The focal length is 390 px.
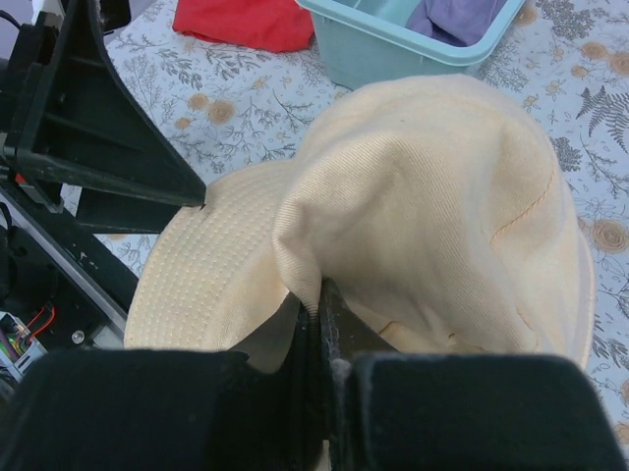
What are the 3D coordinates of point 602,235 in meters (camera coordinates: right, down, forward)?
(0.312, -0.004, 0.416)

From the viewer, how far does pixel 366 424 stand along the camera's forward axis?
3.3cm

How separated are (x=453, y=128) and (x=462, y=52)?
10.24 inches

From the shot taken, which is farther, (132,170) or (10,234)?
(10,234)

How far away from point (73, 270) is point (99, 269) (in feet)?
0.11

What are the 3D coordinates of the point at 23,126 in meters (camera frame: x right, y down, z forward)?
(-0.131, -0.051, 0.169)

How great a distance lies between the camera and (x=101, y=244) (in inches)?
19.23

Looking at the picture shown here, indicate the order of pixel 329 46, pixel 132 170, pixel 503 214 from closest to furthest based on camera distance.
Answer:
1. pixel 503 214
2. pixel 132 170
3. pixel 329 46

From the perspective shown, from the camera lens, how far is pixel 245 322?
0.17 meters

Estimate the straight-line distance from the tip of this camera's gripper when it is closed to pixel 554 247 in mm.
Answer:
100

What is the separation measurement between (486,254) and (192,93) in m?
0.52

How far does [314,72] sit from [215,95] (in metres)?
0.14

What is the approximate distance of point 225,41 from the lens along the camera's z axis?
565mm

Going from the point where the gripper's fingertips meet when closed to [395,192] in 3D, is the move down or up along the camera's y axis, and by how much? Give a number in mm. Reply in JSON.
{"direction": "up", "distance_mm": 34}

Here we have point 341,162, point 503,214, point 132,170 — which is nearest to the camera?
point 341,162

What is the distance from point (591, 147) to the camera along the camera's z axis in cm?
45.0

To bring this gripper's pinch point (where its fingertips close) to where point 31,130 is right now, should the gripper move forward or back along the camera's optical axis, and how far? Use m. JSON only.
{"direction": "forward", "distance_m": 0.019}

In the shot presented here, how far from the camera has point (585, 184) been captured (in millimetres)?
437

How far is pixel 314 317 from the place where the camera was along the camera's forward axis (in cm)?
11.3

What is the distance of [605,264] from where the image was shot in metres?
0.41

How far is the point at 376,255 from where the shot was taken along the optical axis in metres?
0.14

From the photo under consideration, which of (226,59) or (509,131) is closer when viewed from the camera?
(509,131)

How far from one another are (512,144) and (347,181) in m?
0.06

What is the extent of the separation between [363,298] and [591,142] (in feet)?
1.47

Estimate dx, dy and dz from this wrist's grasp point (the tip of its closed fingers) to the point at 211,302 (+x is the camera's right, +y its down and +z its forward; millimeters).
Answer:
(-50, 12, 35)

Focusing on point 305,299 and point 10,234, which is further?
point 10,234

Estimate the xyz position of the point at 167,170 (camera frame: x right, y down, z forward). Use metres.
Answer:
(-0.079, -0.037, 0.202)
